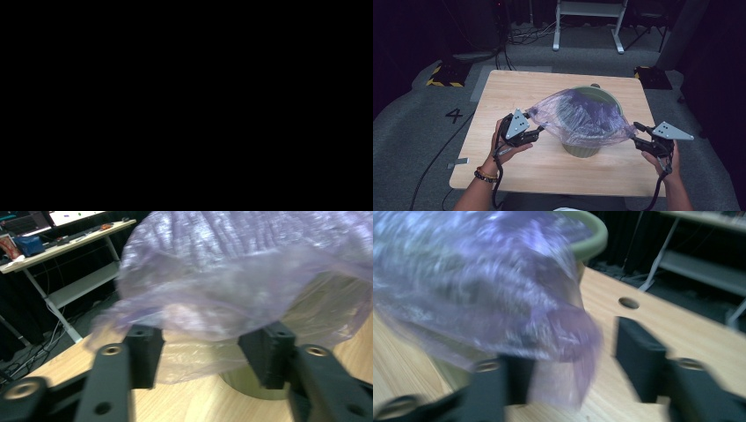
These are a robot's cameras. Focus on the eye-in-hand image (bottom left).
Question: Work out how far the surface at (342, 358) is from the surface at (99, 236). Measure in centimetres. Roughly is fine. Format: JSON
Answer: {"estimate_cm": 168}

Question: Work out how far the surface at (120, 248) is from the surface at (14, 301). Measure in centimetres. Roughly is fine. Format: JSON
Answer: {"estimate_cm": 109}

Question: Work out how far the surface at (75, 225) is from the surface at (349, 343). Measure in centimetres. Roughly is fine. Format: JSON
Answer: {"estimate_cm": 207}

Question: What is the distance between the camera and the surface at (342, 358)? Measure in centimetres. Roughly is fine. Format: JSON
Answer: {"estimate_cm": 28}

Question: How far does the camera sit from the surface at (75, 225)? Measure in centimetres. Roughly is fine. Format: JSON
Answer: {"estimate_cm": 170}

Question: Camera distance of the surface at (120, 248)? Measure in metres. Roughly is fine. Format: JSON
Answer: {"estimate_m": 2.12}

